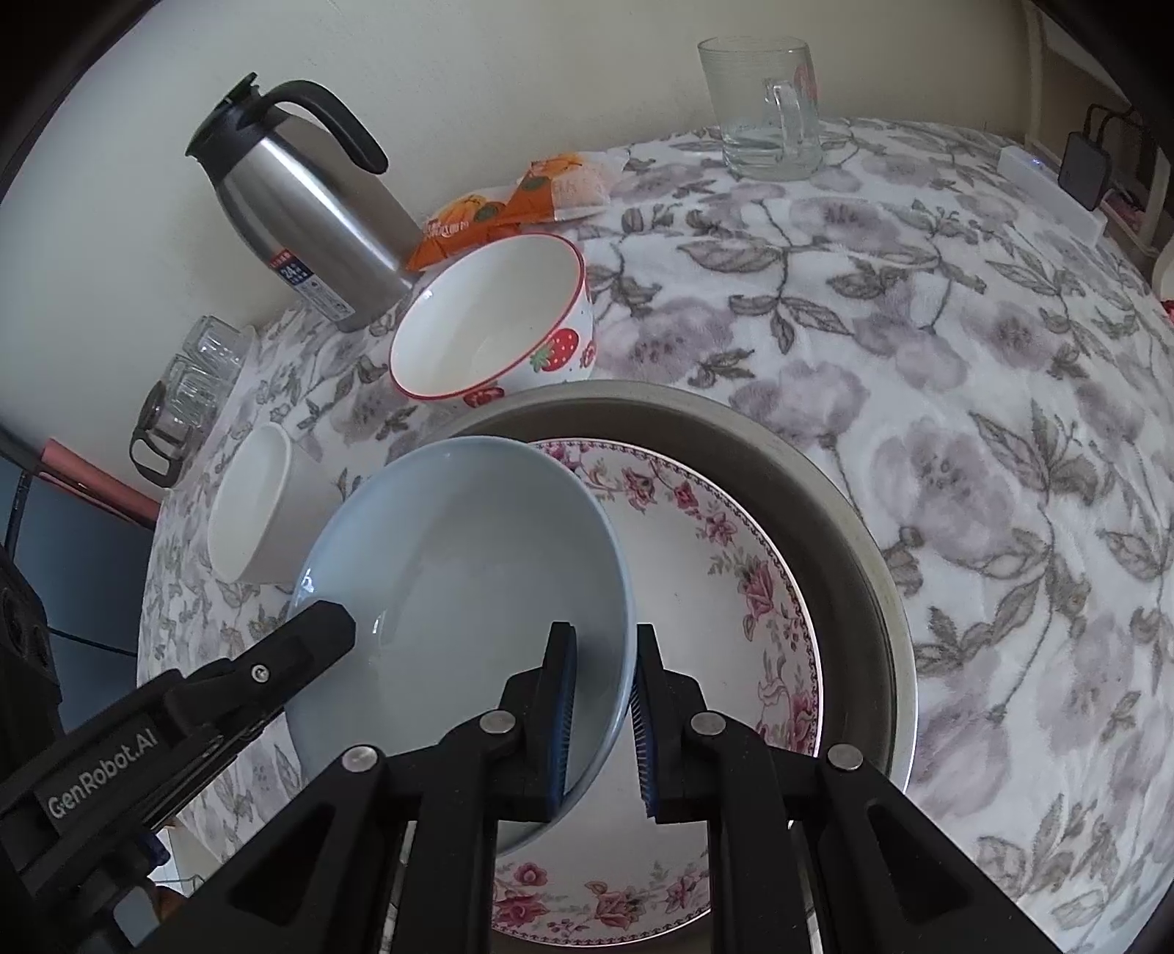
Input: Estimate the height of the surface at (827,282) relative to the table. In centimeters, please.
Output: ~0.0 cm
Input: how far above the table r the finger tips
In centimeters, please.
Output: ~5.6 cm
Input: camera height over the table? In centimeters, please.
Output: ~18.3 cm
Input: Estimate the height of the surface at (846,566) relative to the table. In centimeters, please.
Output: ~5.8 cm
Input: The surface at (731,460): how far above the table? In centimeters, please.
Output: ~5.6 cm
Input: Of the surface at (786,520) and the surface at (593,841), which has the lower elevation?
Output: the surface at (593,841)
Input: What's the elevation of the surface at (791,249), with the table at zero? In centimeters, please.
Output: ~0.0 cm
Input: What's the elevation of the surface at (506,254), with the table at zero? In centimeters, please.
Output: ~5.0 cm
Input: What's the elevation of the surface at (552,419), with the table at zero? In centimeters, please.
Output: ~5.5 cm
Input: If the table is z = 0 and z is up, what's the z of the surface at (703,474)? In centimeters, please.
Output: ~5.4 cm
